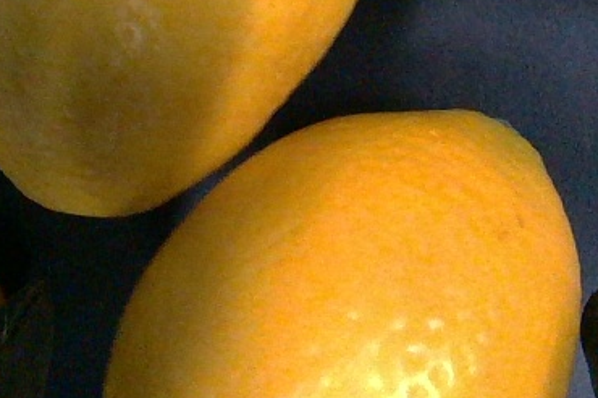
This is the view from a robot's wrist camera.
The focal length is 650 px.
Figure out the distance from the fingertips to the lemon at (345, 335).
It measures 2.8 centimetres.
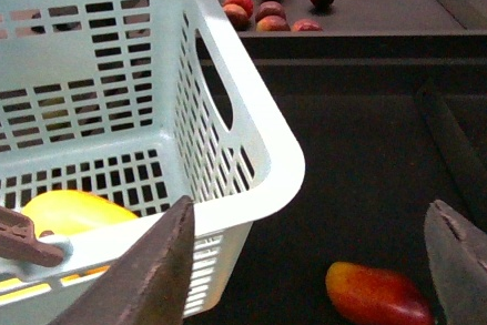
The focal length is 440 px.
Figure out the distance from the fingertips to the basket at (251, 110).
It measures 16.2 centimetres.
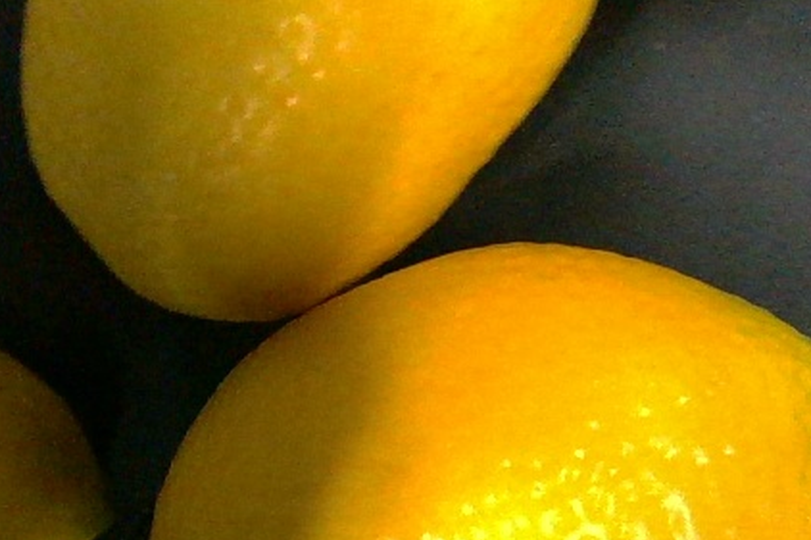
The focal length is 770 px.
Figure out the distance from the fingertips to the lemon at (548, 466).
It measures 4.0 centimetres.
